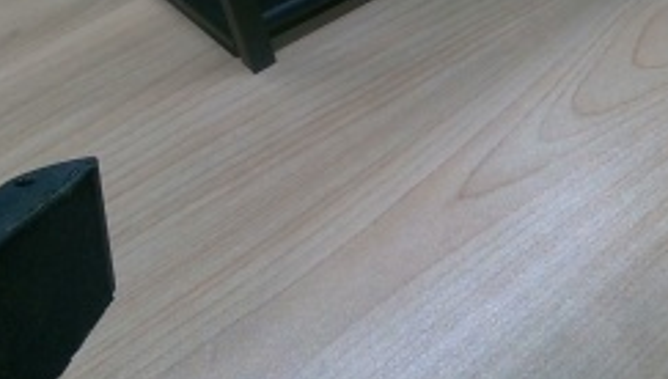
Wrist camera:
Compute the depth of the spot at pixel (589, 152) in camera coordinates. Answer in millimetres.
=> It's roughly 118 mm from the lens.
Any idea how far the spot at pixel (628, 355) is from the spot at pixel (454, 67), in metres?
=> Just about 0.078 m.
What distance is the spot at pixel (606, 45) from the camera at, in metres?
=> The spot at pixel (606, 45) sits about 0.139 m away.
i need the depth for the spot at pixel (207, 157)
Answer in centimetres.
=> About 13.6 cm.
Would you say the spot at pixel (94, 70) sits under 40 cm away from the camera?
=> Yes
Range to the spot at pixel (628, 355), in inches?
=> 3.5 in, roughly.
